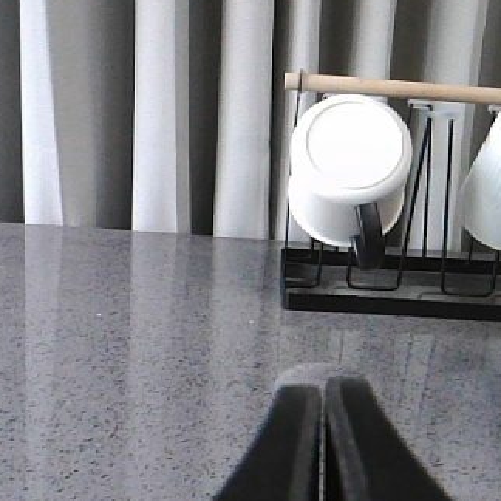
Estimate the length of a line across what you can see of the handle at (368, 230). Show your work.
Physical size ≈ 4.8 cm
Edge pixels: (368, 203), (368, 269)
Size in the image = 269 − 203 = 66 px
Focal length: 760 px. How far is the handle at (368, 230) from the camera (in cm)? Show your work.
Distance from the camera = focal length × physical size / size in the image = 760 × 4.8 / 66 = 55.3 cm
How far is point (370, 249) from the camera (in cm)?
52.4
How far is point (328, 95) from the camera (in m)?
0.60
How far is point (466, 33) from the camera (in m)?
0.73
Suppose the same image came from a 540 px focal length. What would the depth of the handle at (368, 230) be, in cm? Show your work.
Distance from the camera = focal length × physical size / size in the image = 540 × 4.8 / 66 = 39.3 cm
